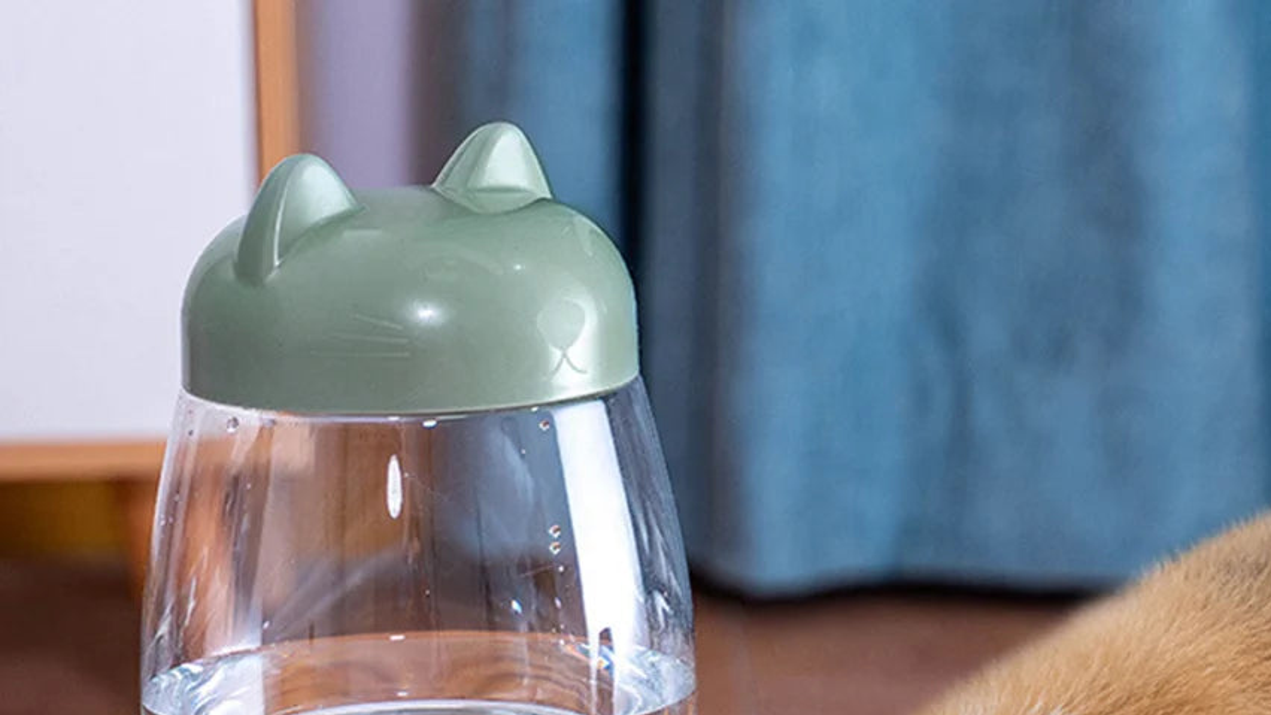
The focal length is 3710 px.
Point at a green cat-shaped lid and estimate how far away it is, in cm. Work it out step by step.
Location: (410, 294)
Opposite edges: (182, 308), (630, 281)
Span in pixels = sqrt((630 - 182)^2 + (308 - 281)^2) = 449 px
Actual span: about 12.1 cm
Distance from the camera = focal length * actual span / span in pixels = 3710 * 12.1 / 449 = 100.0 cm
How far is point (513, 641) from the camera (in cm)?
115.9
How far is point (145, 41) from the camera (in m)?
1.414
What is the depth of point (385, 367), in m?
0.991
